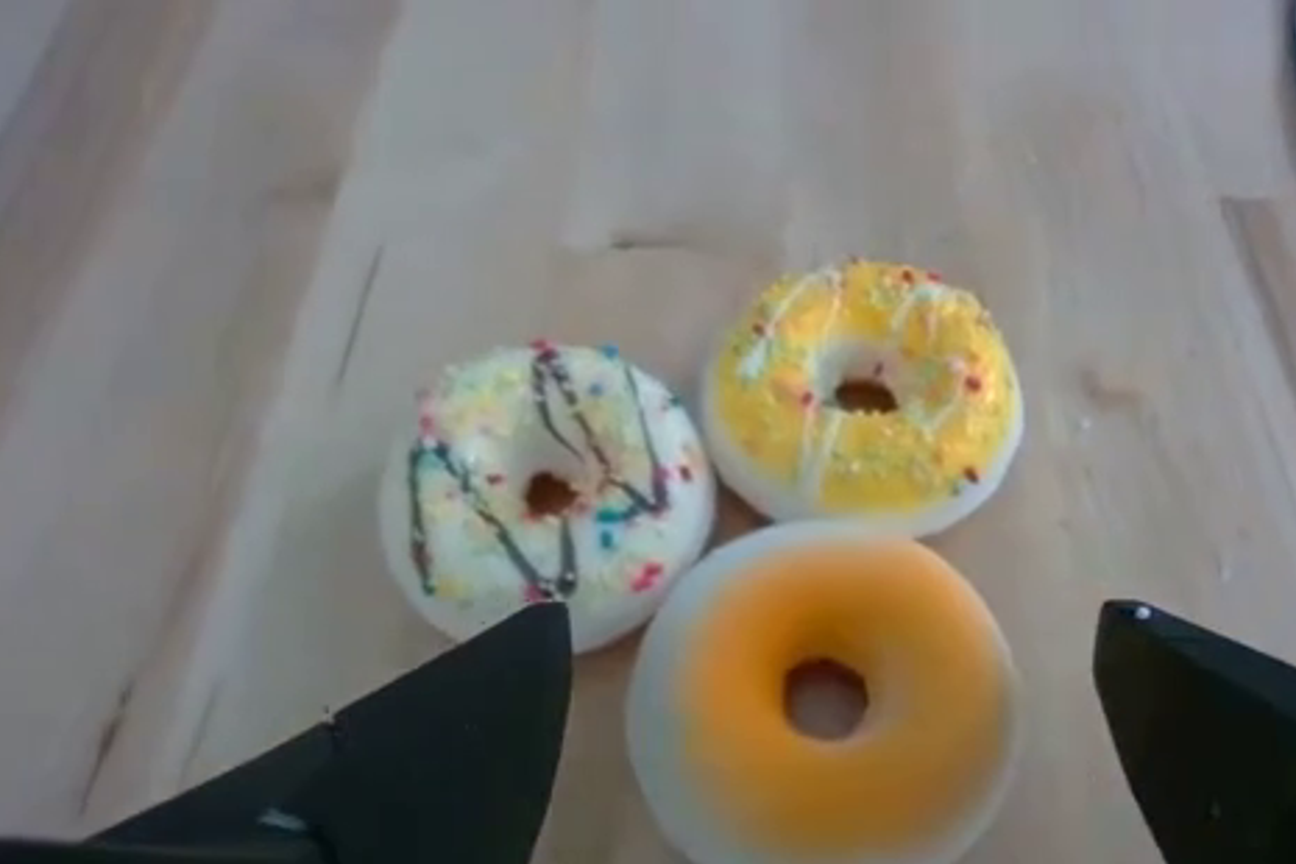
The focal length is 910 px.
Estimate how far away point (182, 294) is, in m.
0.169
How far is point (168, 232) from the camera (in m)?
0.177
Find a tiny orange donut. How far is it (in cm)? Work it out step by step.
Pixel: (820, 820)
Opposite edges: (628, 713), (1018, 713)
Apparent span = 1018 - 628 = 390 px
Physical span ≈ 4.8 cm
Distance from the camera = focal length × physical span / apparent span = 910 × 4.8 / 390 = 11.2 cm
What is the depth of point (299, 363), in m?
0.161
